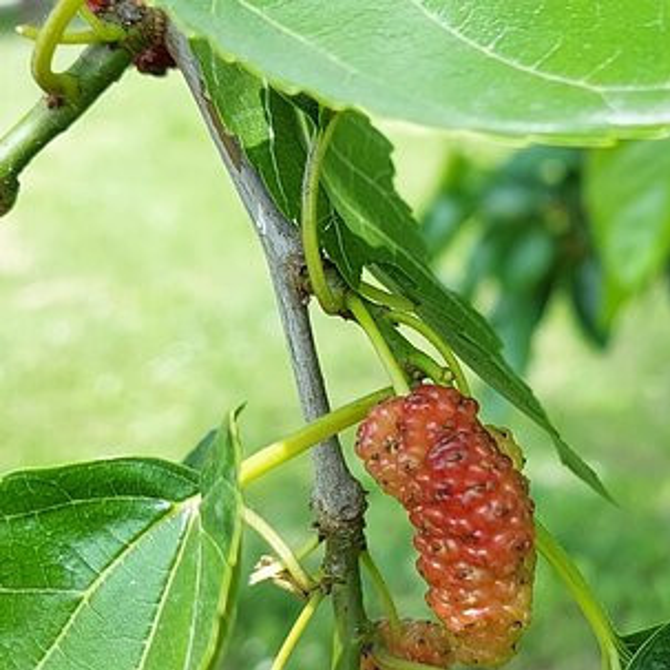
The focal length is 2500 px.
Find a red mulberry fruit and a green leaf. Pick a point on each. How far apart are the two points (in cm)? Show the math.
Red mulberry fruit: pixel (458, 514), depth ≈ 23.7 cm
Green leaf: pixel (365, 222), depth ≈ 27.6 cm
Gap in the image plane ≈ 3.3 cm
Depth gap = 27.6 - 23.7 = 3.9 cm
Straight-line distance = √(gap in the image plane² + depth gap²) = √(3.3² + 3.9²) = 5.1 cm
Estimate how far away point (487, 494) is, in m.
0.235
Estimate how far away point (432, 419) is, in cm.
24.0
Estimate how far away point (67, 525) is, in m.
0.246
